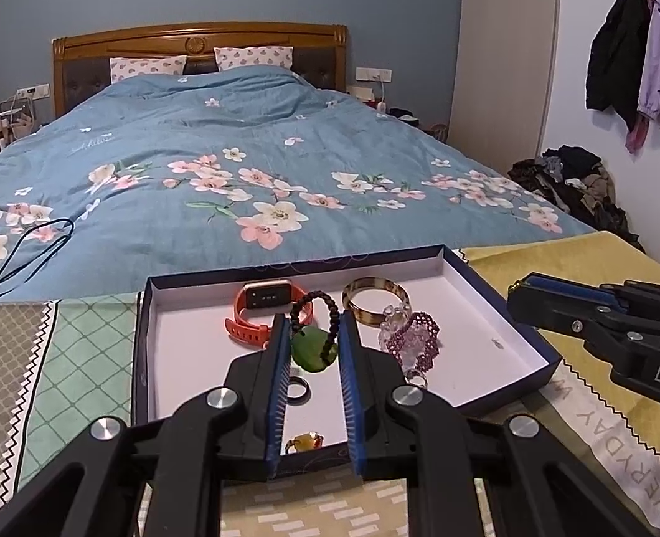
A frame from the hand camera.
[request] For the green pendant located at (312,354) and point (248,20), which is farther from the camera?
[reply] point (248,20)
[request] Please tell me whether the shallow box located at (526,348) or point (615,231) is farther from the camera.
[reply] point (615,231)
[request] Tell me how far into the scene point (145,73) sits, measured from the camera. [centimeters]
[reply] 164.3 cm
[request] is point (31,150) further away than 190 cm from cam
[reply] nope
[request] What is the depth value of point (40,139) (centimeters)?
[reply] 103.8 cm
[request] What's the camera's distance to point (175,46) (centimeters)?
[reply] 174.4 cm
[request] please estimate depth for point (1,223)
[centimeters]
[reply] 60.1 cm
